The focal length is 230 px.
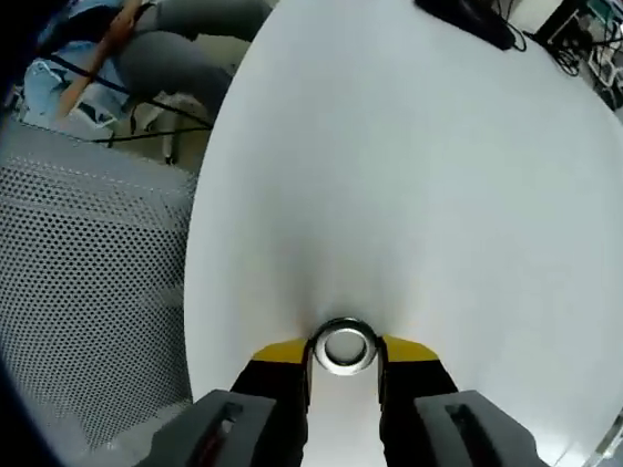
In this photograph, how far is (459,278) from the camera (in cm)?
11.7

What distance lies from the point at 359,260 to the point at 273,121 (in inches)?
3.97

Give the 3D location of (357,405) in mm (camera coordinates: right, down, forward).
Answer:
(26, 111, 119)

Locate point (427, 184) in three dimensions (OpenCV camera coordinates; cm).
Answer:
(6.7, -2.9, 12.3)

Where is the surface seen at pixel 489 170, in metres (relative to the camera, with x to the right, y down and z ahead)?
(0.116, -0.043, 0.119)

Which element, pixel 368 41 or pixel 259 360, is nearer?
pixel 259 360

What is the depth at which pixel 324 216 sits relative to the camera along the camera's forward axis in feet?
0.421

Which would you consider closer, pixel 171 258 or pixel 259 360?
pixel 259 360

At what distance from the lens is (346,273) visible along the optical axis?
12.5 centimetres

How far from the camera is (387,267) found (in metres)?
0.123

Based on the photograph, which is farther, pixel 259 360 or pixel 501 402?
pixel 501 402

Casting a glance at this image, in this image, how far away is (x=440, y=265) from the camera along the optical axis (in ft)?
0.392

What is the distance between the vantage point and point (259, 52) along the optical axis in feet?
0.470

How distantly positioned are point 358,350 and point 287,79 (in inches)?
7.07

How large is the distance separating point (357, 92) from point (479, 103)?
0.095 m

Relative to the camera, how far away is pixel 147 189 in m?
0.114

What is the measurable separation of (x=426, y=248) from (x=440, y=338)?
2.25 inches

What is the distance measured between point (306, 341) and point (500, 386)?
16.1 cm

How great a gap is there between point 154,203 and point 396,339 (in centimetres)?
15.7

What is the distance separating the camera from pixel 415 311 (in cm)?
11.9

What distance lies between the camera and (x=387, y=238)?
124 mm
